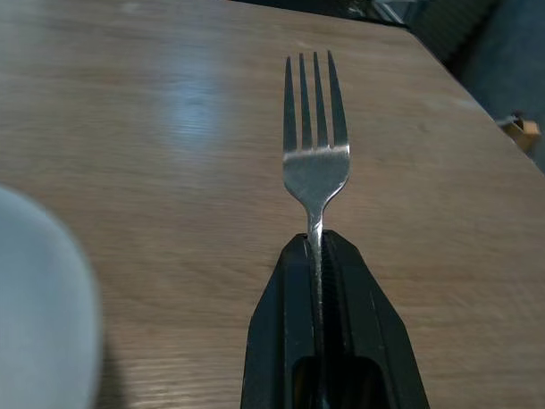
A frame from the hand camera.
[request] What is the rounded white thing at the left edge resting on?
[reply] A wooden tabletop
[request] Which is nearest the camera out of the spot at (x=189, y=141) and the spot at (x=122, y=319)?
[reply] The spot at (x=122, y=319).
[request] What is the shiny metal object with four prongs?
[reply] A fork
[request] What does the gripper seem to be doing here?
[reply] Holding a fork above a table
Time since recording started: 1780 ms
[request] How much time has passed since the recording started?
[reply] 1780 ms have passed since the recording started.
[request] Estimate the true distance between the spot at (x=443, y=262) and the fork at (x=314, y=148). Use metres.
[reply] Approximately 0.108 m.
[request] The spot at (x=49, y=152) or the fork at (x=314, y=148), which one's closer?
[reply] The fork at (x=314, y=148).
